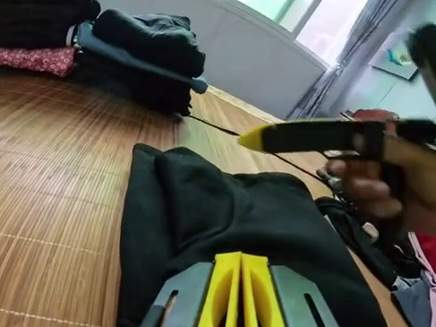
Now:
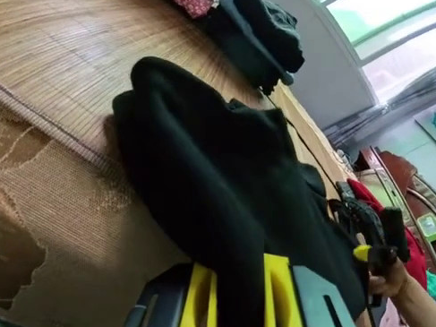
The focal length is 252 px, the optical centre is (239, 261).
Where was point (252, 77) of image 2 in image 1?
[156, 104]
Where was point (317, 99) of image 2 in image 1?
[267, 92]
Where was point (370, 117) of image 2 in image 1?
[327, 84]
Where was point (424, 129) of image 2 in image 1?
[385, 70]
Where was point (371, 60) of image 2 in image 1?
[300, 28]
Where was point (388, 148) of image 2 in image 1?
[359, 106]
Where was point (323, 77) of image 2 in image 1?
[263, 67]
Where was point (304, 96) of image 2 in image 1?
[252, 94]
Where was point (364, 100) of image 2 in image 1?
[314, 70]
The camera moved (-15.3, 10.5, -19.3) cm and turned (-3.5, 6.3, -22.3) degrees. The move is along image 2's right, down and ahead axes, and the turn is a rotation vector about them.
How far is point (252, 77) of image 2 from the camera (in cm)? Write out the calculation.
In image 1: (156, 104)
Lens distortion: too large to triangulate
Depth ≈ 78.3 cm
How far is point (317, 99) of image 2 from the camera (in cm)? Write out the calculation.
In image 1: (267, 92)
Lens distortion: too large to triangulate
Depth ≈ 262.8 cm
